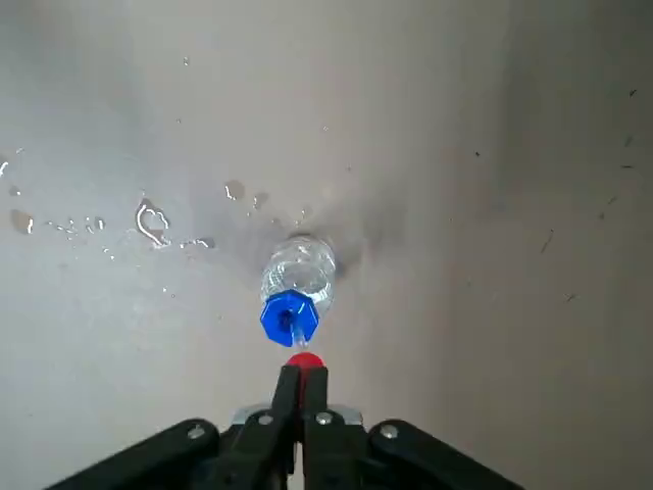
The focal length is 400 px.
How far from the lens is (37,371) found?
38.9cm

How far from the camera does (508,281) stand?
344 millimetres

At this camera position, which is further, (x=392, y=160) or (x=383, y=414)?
(x=383, y=414)

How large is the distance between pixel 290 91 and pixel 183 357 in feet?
0.862

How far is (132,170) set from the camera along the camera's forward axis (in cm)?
33.0

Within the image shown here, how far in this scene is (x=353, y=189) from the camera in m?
0.326

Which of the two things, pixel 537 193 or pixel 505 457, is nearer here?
pixel 537 193

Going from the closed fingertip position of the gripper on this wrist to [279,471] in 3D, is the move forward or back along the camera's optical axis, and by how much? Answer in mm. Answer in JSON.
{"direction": "back", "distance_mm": 48}

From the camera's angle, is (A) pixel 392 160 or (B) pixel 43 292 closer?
(A) pixel 392 160

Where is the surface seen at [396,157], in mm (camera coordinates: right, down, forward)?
(55, -72, 318)

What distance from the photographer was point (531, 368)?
14.44 inches

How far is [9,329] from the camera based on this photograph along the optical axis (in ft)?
1.238

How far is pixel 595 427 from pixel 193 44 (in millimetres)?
498

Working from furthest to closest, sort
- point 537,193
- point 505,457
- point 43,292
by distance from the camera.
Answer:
1. point 505,457
2. point 43,292
3. point 537,193

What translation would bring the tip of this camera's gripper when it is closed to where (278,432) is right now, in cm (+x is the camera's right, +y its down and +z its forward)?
(-0.5, -0.5, -5.1)

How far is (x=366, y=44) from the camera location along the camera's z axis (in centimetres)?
29.5

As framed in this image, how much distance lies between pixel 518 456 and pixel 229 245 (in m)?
0.355

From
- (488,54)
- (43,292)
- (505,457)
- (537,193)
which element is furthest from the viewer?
(505,457)

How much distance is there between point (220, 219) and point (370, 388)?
212 mm

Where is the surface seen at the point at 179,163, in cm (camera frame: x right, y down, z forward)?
(-12.3, -6.9, 32.7)

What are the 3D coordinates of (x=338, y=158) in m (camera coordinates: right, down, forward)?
(0.008, -0.071, 0.320)

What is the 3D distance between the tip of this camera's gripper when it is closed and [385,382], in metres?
0.242

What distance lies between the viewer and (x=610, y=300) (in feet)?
1.133

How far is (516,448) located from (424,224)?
25.3 centimetres

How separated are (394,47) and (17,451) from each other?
0.542 metres

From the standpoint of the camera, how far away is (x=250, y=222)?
1.109 ft

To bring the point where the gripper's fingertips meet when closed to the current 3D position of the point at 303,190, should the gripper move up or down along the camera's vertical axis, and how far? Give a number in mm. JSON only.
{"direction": "up", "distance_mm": 101}
